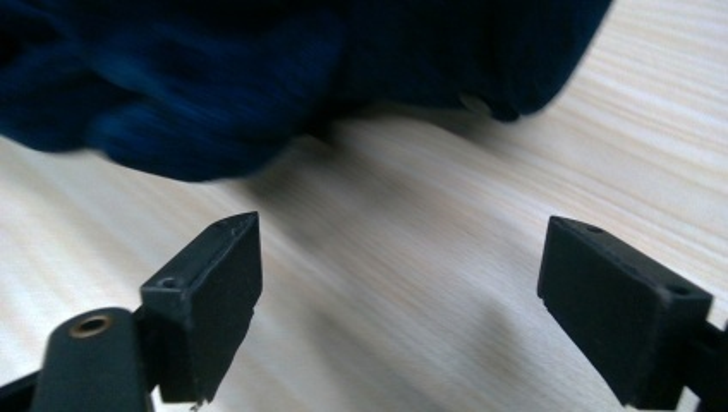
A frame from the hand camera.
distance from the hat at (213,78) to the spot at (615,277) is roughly 10 centimetres
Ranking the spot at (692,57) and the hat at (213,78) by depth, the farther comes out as the spot at (692,57).
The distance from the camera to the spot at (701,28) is 18 centimetres.
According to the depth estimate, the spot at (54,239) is 14 centimetres from the camera.
